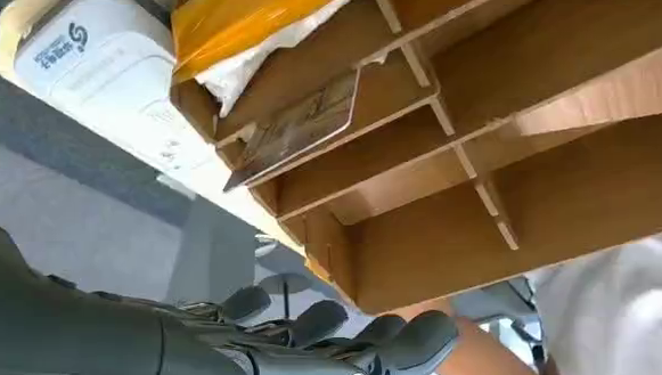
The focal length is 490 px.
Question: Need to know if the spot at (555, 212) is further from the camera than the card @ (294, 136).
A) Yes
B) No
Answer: A

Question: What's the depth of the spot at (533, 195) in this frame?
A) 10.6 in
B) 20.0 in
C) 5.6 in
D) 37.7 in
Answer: A

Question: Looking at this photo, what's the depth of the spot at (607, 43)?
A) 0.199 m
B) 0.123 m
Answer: A

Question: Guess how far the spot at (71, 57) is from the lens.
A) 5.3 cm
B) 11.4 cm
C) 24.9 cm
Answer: C

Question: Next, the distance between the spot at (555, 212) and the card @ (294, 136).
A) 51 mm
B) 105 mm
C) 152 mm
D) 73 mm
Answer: C

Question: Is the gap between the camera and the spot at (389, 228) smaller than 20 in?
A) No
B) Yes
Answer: B

